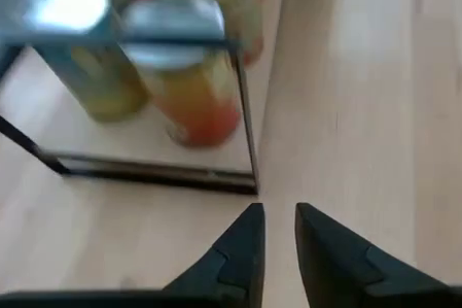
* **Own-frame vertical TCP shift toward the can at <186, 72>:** up
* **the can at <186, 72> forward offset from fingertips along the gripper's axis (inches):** 4.3
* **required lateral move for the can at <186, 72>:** left
